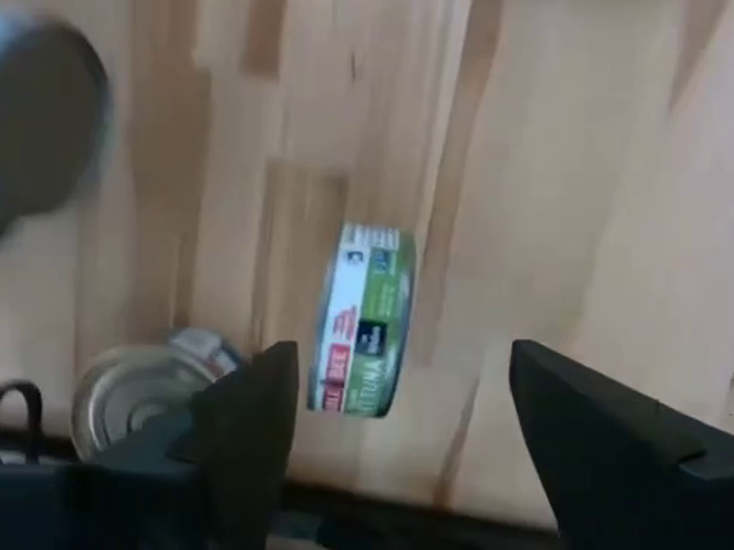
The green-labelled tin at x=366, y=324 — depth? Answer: About 17.3 centimeters
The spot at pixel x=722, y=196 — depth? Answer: About 24.7 centimeters
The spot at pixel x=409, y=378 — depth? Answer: About 27.4 centimeters
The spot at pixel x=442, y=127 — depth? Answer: About 24.8 centimeters
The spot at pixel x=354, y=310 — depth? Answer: About 17.3 centimeters
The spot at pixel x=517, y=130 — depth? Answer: About 24.7 centimeters
